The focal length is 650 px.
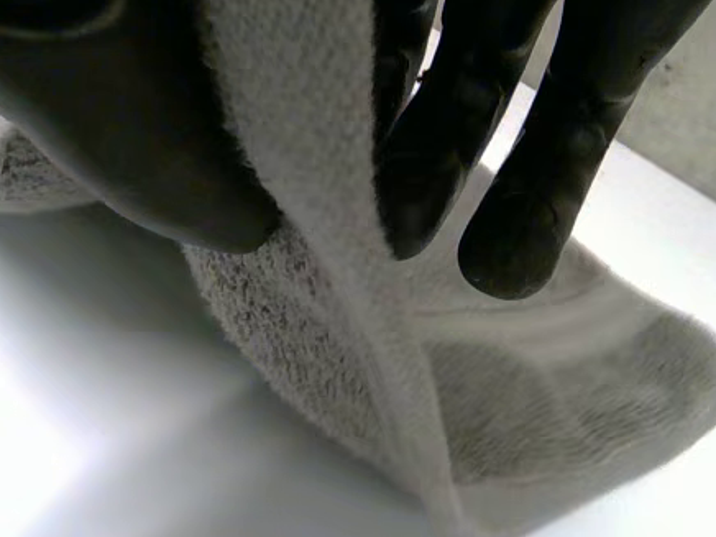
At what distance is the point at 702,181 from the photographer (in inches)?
25.24

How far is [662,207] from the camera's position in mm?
590

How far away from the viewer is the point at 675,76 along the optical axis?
626 mm

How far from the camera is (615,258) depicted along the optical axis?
498 mm

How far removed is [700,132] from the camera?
0.630 m

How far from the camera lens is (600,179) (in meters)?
0.592
